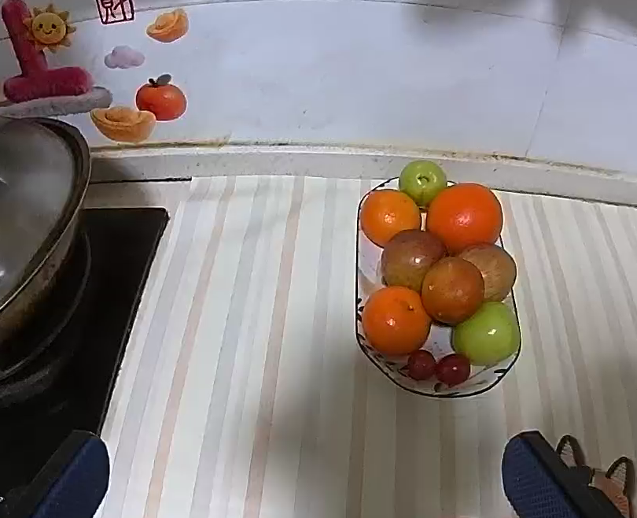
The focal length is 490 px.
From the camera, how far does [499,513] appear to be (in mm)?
343

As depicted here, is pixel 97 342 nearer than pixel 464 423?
No

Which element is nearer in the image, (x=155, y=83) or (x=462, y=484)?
(x=462, y=484)

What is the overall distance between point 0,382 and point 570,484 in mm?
477

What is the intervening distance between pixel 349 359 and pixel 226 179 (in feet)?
0.945

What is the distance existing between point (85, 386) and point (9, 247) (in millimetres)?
160

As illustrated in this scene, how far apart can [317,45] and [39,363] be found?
42.7cm

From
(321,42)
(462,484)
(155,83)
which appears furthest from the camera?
(155,83)

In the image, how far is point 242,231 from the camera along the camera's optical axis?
0.543 meters

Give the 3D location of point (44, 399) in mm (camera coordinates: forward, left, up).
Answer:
(399, 266, -133)

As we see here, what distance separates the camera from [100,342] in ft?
1.458

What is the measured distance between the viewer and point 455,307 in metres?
0.386

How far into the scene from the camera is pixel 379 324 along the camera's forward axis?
0.404m

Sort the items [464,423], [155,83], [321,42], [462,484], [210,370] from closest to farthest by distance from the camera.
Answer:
[462,484] → [464,423] → [210,370] → [321,42] → [155,83]

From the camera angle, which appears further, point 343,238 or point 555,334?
point 343,238

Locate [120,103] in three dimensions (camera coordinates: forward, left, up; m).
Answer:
(0.531, 0.237, 0.192)

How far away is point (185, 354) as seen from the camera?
44.2 cm

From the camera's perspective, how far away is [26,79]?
493 mm

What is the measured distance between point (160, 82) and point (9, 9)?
0.212 metres

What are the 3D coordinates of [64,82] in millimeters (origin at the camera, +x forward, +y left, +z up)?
(500, 304, 220)

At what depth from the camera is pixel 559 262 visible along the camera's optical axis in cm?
51.5

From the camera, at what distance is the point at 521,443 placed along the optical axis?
0.100 m

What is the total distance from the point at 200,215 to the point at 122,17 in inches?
9.82
